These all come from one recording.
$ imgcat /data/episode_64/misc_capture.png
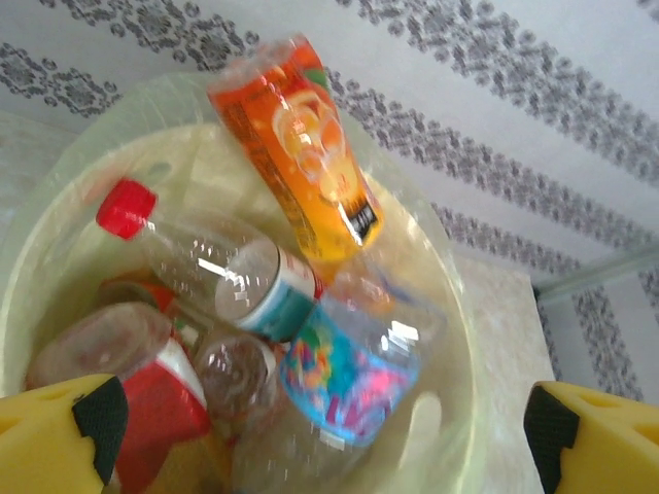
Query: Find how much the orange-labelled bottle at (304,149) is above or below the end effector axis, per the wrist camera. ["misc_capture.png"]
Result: 0.025 m up
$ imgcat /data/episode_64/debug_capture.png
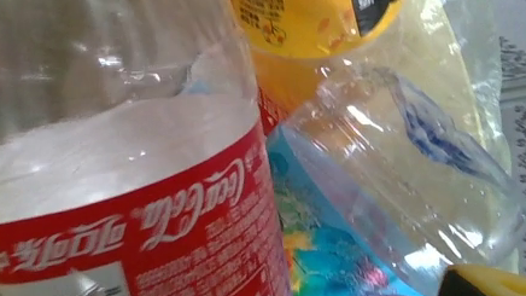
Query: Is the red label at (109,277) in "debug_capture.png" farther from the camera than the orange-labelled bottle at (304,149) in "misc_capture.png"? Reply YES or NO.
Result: NO
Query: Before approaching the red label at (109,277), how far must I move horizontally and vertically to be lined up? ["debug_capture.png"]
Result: 0.013 m to the left / 0.022 m up
